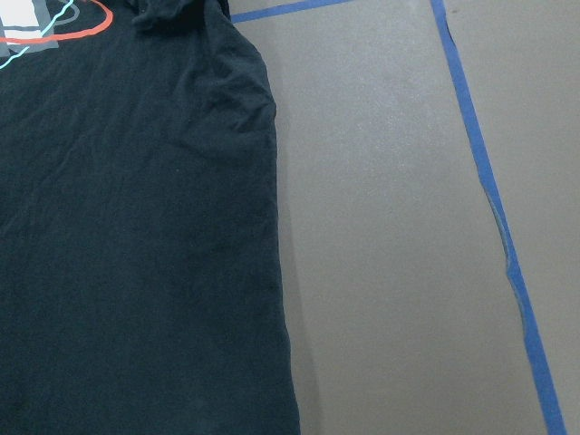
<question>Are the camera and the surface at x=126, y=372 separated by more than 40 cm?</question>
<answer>no</answer>
